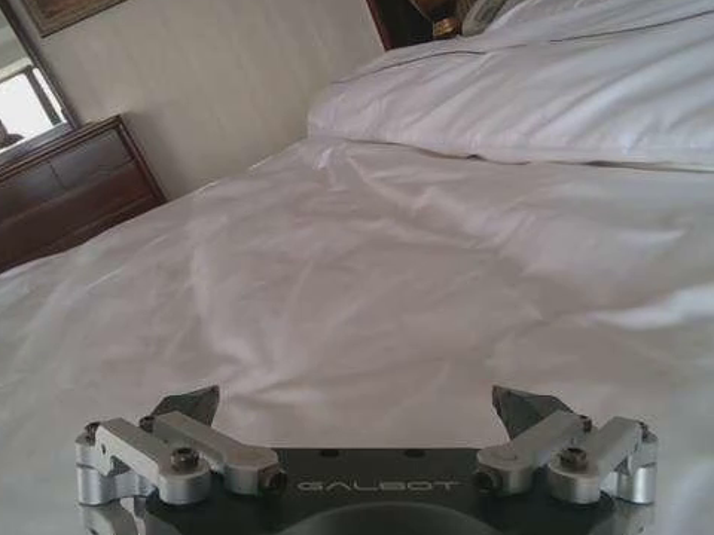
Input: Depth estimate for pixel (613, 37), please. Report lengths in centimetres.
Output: 63.9 cm
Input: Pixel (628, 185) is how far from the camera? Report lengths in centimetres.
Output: 52.7 cm
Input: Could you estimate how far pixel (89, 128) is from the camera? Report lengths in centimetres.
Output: 272.5 cm
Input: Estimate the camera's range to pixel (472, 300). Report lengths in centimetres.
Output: 49.1 cm
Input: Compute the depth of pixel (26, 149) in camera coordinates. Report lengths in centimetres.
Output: 302.9 cm
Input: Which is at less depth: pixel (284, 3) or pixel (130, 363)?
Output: Pixel (130, 363)
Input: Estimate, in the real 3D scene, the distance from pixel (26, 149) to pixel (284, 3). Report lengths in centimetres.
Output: 164.6 cm
